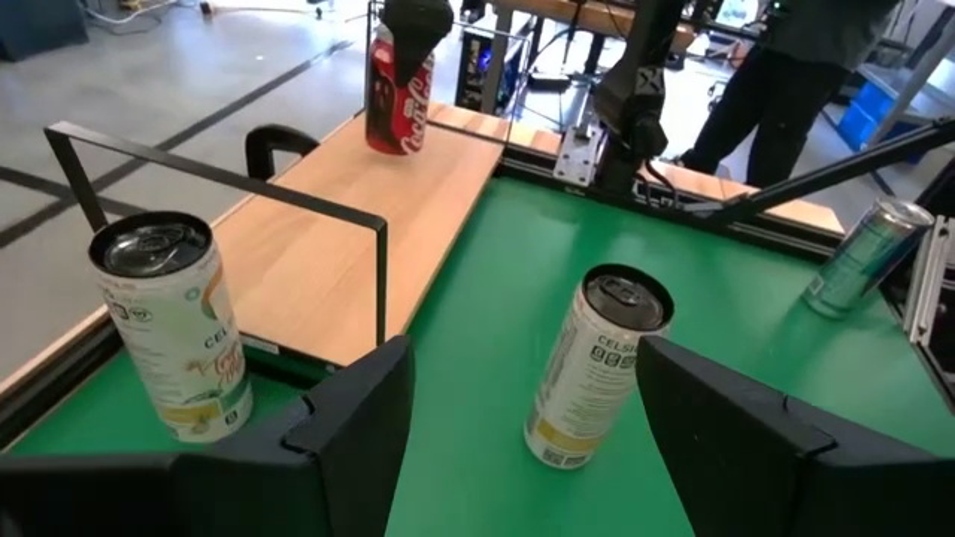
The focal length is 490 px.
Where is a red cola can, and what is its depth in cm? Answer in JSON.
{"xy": [396, 105], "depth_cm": 48.8}
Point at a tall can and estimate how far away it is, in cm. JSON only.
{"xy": [887, 233], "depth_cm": 50.8}
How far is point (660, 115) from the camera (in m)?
0.596
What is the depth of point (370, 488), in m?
0.078
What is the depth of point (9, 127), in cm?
201.1
